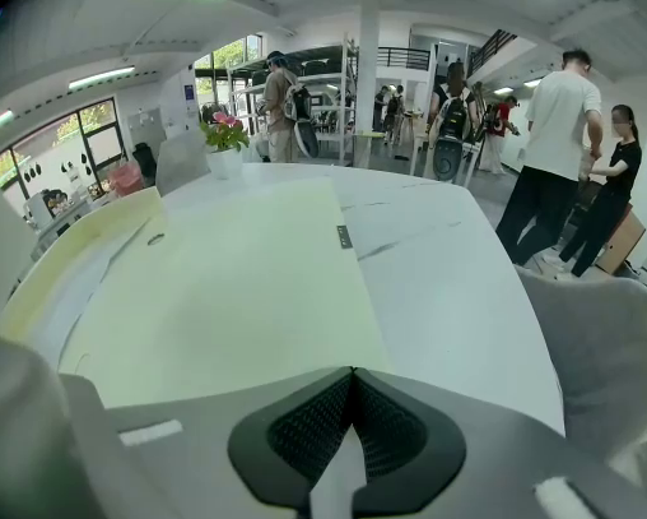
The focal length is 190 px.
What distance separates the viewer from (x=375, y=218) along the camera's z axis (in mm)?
256

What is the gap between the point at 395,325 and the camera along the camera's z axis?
13.6 centimetres

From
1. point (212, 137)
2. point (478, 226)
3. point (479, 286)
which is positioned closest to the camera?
point (479, 286)

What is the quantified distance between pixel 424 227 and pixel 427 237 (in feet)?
0.086

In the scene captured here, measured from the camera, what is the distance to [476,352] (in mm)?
108

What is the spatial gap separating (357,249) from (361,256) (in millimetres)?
13

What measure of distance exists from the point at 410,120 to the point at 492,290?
482.5 centimetres

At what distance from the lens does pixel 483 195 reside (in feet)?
7.635

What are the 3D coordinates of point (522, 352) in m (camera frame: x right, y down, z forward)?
(0.163, 0.076, 0.097)

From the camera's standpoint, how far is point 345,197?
321 millimetres

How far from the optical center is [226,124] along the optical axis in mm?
388

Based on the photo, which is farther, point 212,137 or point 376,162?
point 376,162

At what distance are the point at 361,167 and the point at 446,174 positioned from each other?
5.045ft

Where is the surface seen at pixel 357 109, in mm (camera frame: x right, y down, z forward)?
(417, -2197, 2397)

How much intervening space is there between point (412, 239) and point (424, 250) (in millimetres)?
24

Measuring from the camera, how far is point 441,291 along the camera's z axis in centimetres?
15.3

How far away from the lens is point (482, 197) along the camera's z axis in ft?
7.554

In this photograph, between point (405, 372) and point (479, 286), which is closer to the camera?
point (405, 372)

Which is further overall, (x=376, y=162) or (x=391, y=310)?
(x=376, y=162)

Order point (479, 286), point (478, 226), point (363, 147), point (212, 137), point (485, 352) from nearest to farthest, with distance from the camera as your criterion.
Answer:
point (485, 352), point (479, 286), point (478, 226), point (212, 137), point (363, 147)

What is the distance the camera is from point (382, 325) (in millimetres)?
138

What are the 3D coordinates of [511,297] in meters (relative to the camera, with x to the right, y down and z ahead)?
(0.188, 0.036, 0.136)

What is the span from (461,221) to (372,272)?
19.1 centimetres
